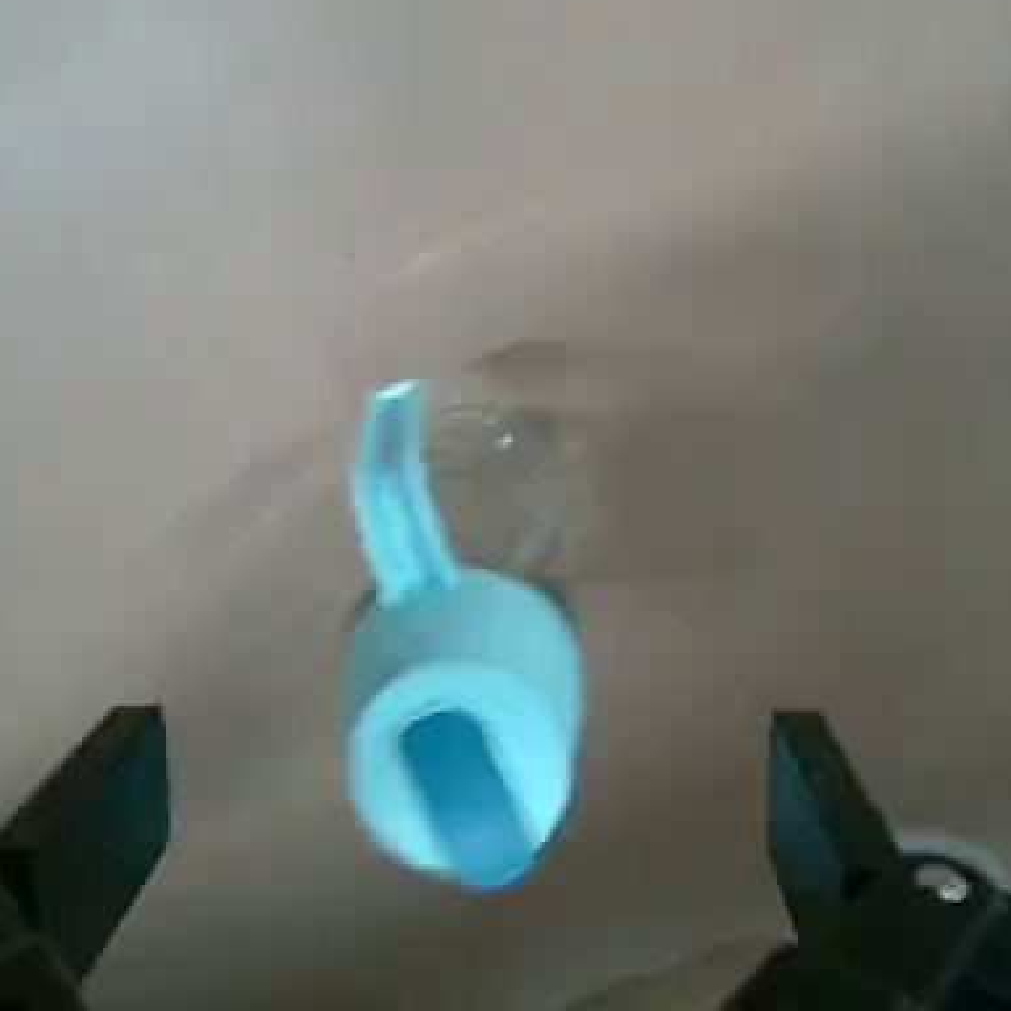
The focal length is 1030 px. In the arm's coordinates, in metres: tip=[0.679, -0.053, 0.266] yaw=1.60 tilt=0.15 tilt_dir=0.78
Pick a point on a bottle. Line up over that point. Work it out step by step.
Bottle: at (462, 667)
Going straight down, the gripper lands at: (452, 365)
Gap right in the picture: about -0.001 m
Gap up in the picture: about -0.035 m
Picture right, in the arm's axes = (cos(yaw), sin(yaw)) = (cos(1.60), sin(1.60)) = (-0.029, 1.000)
Picture up, in the arm's axes = (-sin(yaw), cos(yaw)) = (-1.000, -0.029)
Move = gap right * picture right + gap up * picture up = -0.001 * (-0.029, 1.000) + (-0.035) * (-1.000, -0.029) = (0.035, 0.000) m
New position = tip + move = (0.679, -0.053) + (0.035, 0.000) = (0.714, -0.053) m
Length of the move = sqrt(0.035^2 + 0.000^2) = 0.035 m
Already lined up (within 0.02 m)? 0.035 >= 0.02, so no
